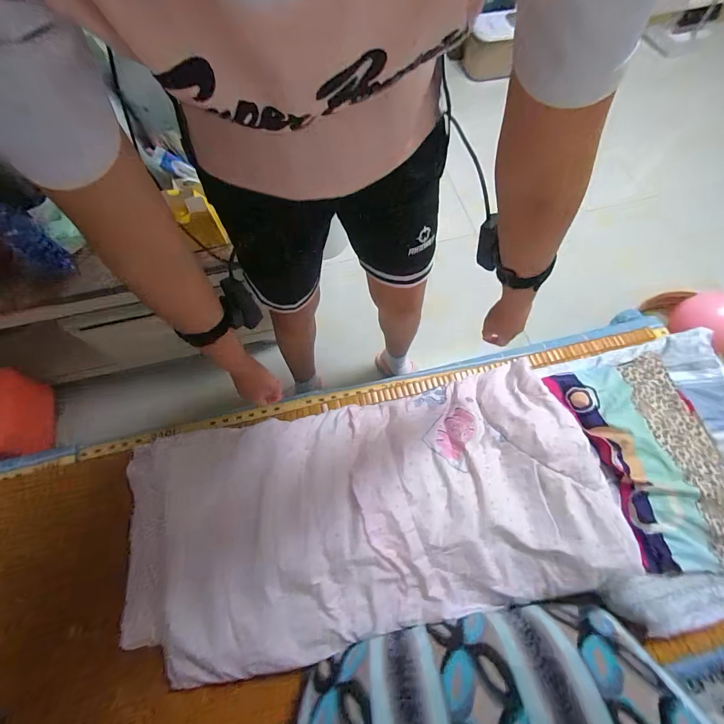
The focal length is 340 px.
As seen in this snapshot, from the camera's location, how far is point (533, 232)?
1.172ft

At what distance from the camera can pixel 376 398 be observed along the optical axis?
888 mm

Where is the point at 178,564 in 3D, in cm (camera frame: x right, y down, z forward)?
(-36.2, 39.8, 67.2)

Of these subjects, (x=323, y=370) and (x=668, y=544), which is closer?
(x=668, y=544)

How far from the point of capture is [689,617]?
614mm

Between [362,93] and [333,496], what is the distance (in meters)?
0.65

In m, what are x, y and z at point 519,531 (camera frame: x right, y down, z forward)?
(0.299, 0.323, 0.648)

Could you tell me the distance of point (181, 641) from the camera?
0.63m

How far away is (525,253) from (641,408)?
1.954 feet

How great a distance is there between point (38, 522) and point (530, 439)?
3.844ft

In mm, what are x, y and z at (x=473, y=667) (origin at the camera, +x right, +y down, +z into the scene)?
(175, 478, 535)

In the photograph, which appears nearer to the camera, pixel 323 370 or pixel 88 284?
pixel 88 284

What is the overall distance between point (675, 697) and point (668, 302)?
1.14m

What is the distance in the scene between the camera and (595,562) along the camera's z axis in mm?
603

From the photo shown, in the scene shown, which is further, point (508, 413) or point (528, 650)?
point (508, 413)

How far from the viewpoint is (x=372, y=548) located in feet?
2.15

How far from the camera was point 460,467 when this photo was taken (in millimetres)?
714

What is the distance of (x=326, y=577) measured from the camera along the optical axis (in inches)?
25.80

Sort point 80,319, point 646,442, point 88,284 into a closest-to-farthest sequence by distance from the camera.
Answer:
1. point 646,442
2. point 88,284
3. point 80,319

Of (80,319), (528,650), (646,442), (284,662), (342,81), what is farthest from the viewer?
(80,319)

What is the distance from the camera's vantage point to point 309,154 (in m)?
0.39

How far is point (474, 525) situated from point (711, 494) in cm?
45.7

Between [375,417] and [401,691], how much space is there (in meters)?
0.46
